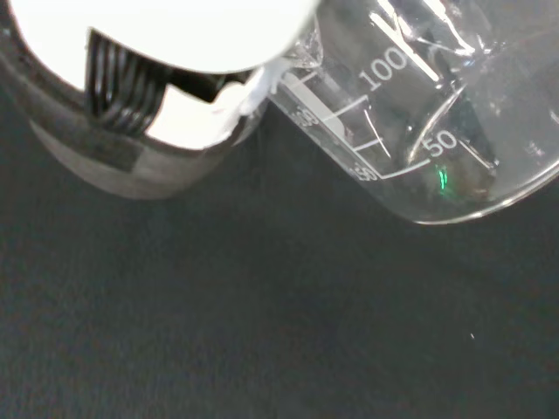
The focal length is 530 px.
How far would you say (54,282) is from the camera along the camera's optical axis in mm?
247

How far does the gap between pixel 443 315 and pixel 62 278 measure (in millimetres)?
185

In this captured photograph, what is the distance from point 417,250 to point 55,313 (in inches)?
6.95

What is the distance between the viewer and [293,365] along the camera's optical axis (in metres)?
0.26

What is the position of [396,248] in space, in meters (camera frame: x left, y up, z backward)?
(-0.058, -0.019, -0.272)

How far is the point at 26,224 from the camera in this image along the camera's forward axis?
24.7 cm

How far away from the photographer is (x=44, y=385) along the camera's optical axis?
0.794ft

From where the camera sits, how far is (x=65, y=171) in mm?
251

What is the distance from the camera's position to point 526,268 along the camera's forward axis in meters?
0.28

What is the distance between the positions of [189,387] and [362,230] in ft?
0.37

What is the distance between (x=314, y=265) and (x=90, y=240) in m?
0.11

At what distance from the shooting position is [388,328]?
26.7 cm

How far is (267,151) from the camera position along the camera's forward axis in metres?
0.27

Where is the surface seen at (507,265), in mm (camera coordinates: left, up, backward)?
(-117, -29, -279)

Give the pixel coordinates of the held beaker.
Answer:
[419, 131]
